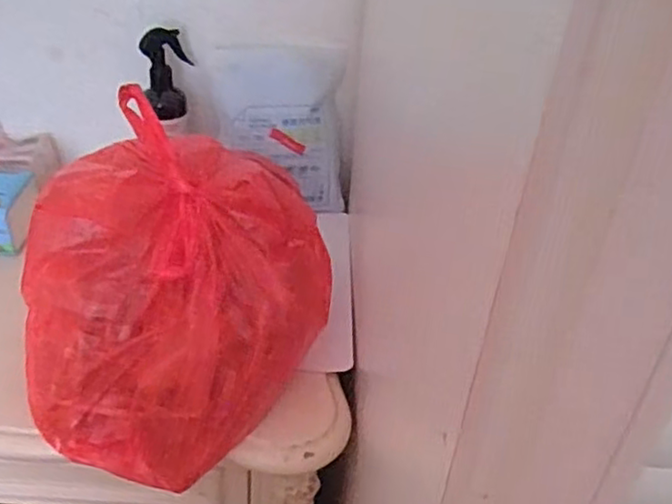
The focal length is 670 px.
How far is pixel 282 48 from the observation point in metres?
0.769

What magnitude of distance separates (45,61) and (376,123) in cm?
40.3

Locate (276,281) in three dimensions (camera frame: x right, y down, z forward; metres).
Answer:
(-0.047, 0.023, 0.523)

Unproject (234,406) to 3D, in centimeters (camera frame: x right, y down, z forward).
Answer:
(-7.8, 11.8, 50.5)

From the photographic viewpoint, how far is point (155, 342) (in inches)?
19.22

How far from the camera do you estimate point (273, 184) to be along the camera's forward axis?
21.67 inches

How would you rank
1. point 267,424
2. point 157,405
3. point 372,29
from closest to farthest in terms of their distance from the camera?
1. point 157,405
2. point 267,424
3. point 372,29

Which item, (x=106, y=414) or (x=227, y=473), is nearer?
(x=106, y=414)

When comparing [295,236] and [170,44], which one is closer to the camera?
[295,236]

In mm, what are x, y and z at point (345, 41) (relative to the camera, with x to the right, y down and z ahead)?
(10, -240, 766)

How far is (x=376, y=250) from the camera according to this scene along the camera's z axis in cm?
75.2

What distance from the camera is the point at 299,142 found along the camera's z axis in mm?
780

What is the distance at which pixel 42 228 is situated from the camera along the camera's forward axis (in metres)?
0.540

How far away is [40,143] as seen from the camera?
0.801 meters

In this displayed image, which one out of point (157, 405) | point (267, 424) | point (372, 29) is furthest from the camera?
point (372, 29)

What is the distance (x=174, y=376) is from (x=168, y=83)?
1.306ft

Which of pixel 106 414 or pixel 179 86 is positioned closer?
pixel 106 414

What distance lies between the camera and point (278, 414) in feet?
1.828

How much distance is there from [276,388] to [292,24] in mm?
429

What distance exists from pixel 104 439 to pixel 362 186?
1.262ft

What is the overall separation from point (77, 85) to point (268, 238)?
1.327 feet

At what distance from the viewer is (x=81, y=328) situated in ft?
1.745

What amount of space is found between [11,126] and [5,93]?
0.136 feet
